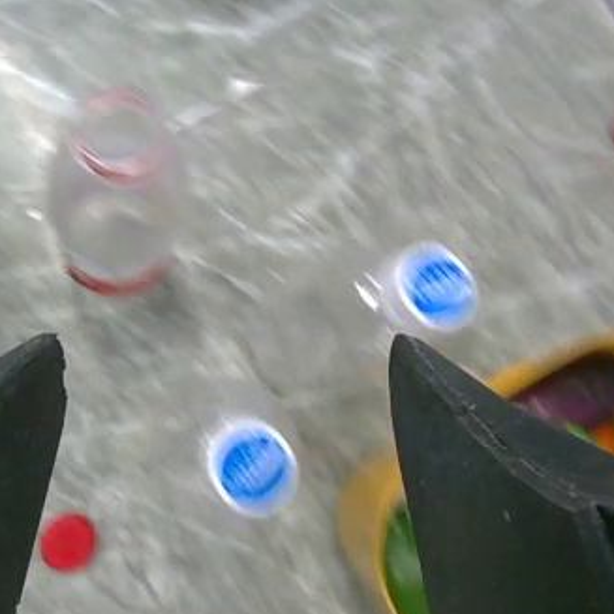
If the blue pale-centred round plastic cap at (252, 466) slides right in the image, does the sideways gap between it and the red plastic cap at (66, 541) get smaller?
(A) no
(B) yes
(A) no
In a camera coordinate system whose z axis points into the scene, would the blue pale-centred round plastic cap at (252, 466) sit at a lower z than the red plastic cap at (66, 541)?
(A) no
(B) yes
(B) yes
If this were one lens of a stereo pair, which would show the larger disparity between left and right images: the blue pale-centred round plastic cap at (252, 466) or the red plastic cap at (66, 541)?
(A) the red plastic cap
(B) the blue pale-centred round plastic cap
(B) the blue pale-centred round plastic cap
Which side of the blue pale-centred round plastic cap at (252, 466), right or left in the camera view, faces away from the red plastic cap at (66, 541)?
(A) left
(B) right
(B) right
